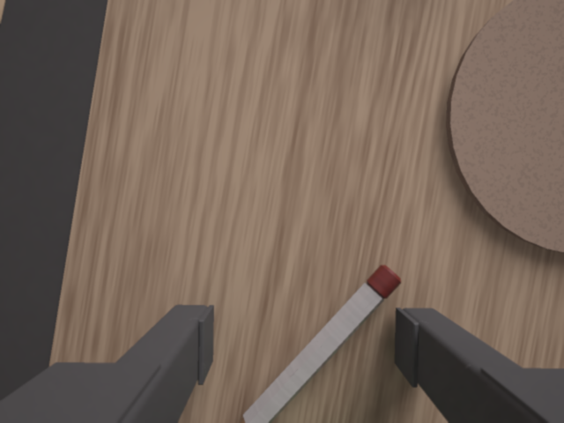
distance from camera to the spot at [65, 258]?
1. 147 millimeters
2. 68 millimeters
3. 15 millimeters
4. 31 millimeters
1.

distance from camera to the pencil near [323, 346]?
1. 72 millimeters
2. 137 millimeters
2.

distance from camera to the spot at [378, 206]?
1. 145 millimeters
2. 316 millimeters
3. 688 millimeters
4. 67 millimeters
1.

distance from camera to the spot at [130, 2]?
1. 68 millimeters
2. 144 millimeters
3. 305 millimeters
2.

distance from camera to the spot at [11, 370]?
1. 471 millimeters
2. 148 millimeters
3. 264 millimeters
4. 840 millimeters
2.

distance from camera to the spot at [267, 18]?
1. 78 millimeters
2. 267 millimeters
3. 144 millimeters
3.

